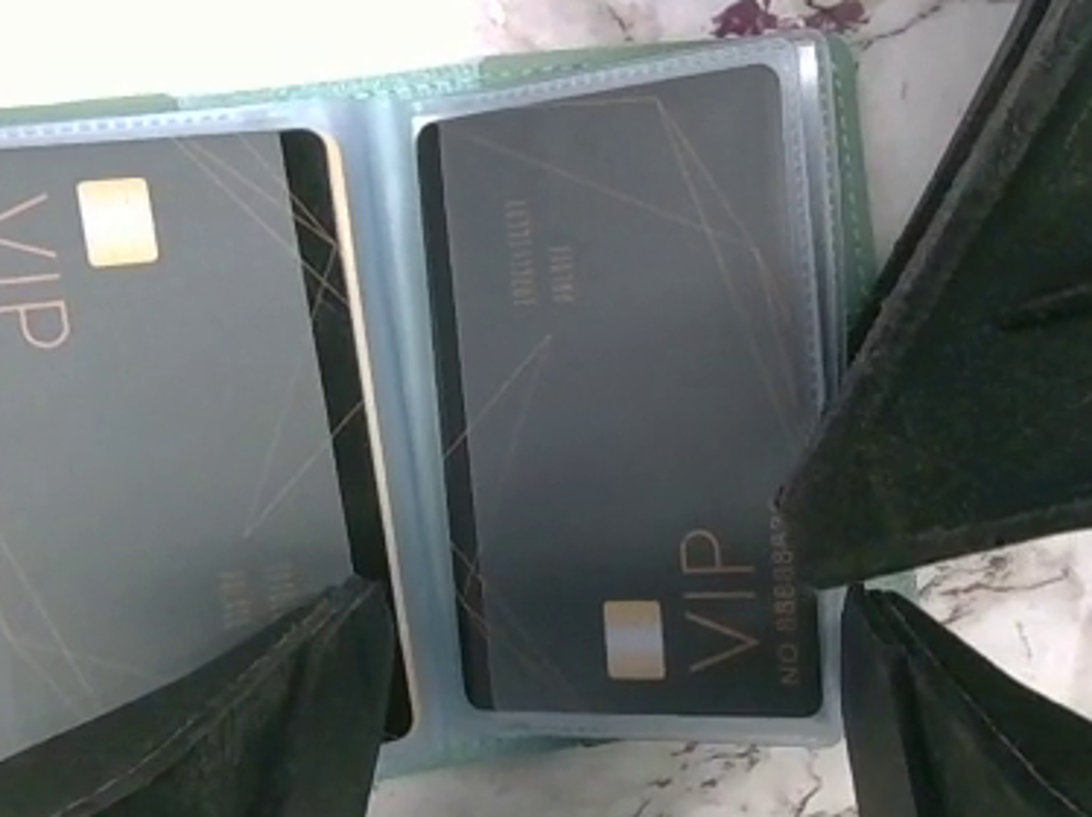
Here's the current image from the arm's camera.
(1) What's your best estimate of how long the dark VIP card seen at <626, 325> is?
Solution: 8.5 cm.
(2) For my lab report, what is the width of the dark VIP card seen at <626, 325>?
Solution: 5.1 cm.
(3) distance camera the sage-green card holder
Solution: 14.8 cm.
